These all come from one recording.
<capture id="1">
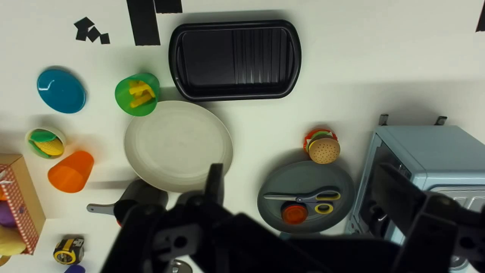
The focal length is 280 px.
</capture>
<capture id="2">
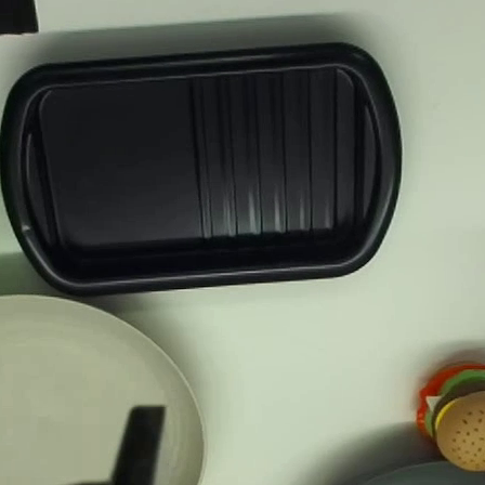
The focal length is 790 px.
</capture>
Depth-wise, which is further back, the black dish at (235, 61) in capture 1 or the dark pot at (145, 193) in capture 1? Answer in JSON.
{"estimate": "dark pot"}
